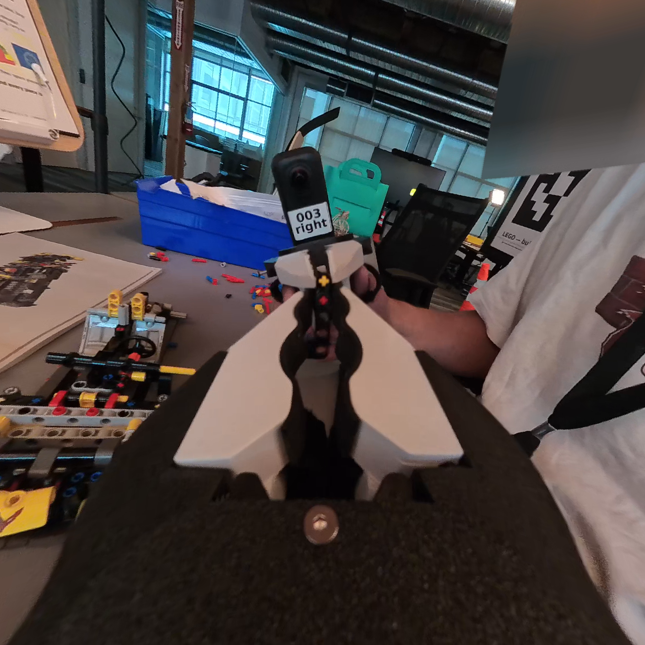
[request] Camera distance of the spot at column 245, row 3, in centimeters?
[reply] It's roughly 420.2 centimeters from the lens.
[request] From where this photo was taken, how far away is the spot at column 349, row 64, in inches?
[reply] Close to 198.2 inches.
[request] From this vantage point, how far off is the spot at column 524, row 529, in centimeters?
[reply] Approximately 5.2 centimeters.
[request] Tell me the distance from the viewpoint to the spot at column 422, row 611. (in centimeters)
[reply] Estimated at 4.0 centimeters.
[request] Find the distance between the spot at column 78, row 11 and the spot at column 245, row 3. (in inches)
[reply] 84.5 inches
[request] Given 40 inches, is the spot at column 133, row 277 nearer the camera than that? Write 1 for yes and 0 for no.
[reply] 1
